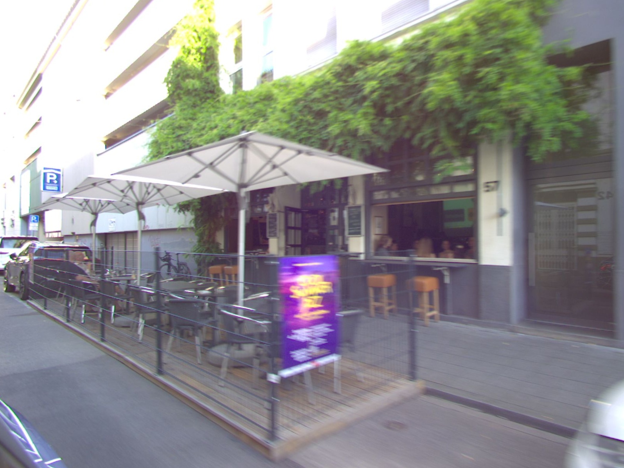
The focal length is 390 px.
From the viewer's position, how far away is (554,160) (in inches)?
226

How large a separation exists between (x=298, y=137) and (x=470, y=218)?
13439mm

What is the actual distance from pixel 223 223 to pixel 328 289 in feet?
13.2

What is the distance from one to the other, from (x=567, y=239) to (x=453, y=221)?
412 inches

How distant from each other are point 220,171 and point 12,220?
163 feet

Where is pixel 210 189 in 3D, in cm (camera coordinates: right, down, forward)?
(-175, -74, 683)

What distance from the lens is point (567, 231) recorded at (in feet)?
18.3

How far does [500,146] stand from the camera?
5788 millimetres

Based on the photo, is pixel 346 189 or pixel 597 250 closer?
pixel 597 250

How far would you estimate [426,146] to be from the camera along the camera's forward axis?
682 centimetres

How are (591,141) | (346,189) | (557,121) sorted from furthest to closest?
(346,189) > (591,141) > (557,121)

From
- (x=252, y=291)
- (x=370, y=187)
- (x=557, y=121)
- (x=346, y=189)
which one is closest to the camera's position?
(x=557, y=121)

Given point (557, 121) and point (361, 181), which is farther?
point (361, 181)

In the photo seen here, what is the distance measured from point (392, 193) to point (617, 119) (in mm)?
3583

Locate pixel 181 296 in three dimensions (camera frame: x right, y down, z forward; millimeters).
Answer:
(-4357, 2019, 13305)

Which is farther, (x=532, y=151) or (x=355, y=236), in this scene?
(x=355, y=236)

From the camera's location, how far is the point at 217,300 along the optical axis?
1162cm

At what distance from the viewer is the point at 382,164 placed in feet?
14.7

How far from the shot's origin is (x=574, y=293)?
5.48 meters

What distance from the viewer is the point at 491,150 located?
5855 mm

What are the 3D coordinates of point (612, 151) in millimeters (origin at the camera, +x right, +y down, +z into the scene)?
(4186, -1112, 5236)

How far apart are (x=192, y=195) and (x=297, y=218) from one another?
3.24 metres

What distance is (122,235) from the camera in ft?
63.7
